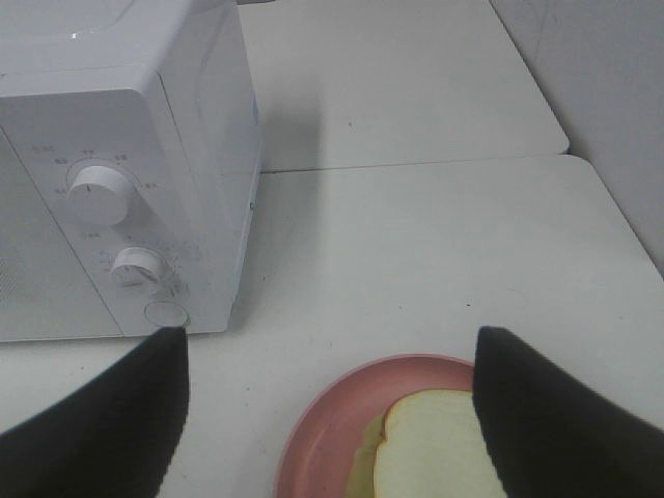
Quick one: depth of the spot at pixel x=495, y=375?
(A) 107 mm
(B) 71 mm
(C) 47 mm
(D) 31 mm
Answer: (A)
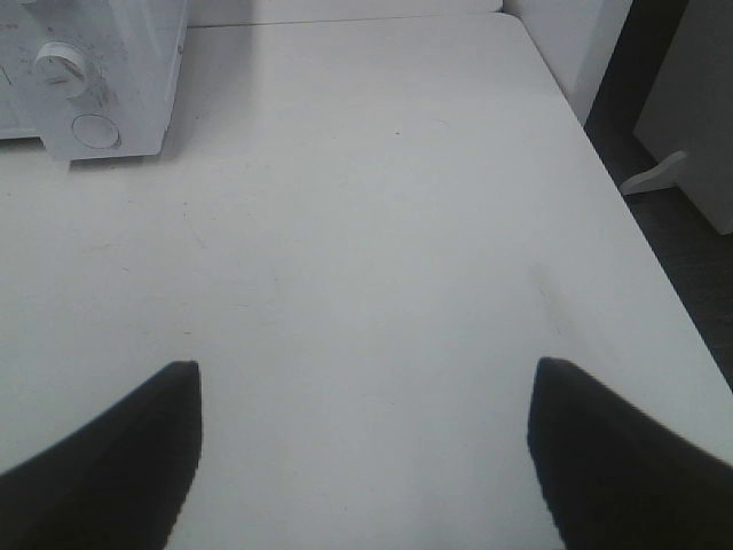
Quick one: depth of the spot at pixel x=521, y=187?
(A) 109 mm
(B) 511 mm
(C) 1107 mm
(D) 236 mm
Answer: (B)
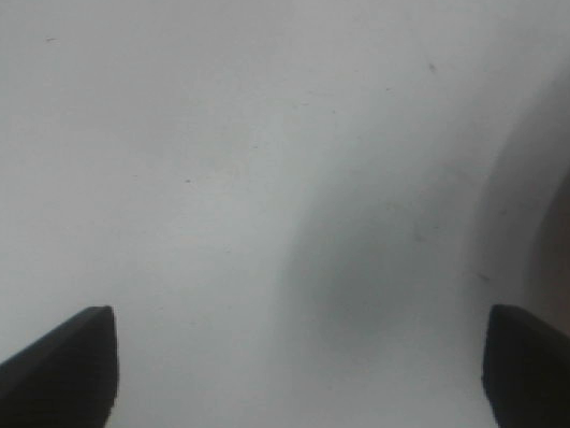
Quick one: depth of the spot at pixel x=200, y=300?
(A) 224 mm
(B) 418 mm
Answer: (A)
